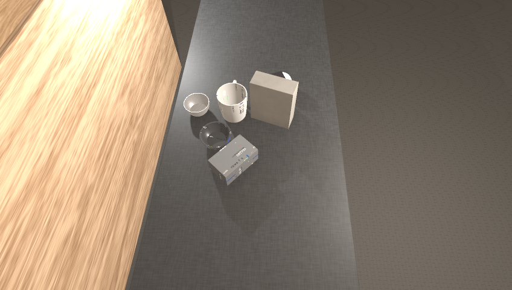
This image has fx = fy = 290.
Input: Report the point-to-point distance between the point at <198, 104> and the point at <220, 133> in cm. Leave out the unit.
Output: 14.6
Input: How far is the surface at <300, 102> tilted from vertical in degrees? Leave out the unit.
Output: 90
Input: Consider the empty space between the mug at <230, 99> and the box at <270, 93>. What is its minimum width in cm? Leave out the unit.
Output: 1.3
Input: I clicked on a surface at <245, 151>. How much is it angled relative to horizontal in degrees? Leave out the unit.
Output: 0
